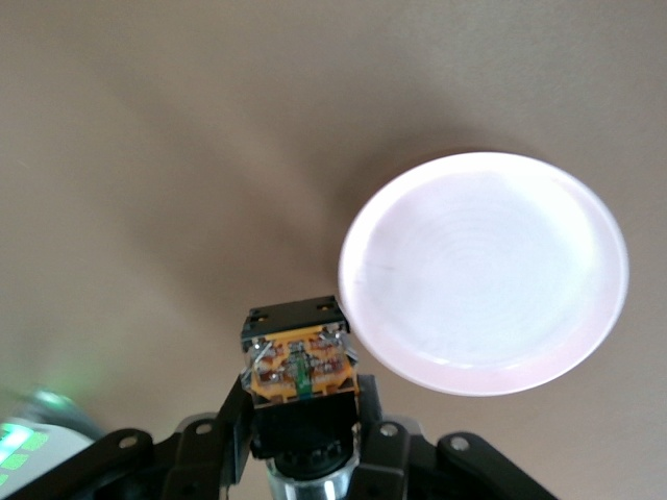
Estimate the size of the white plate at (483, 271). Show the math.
Actual span ≈ 18.5 cm
Edge pixels: (339, 273), (627, 273)
Apparent span = 627 - 339 = 288 px
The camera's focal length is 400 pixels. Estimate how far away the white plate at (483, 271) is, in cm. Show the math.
Distance from the camera = focal length · actual span / apparent span = 400 · 18.5 / 288 = 25.7 cm
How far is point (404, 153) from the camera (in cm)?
26.8
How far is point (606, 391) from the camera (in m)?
0.302
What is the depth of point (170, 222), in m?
0.333
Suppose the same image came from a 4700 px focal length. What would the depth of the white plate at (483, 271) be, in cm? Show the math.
Distance from the camera = focal length · actual span / apparent span = 4700 · 18.5 / 288 = 301.9 cm
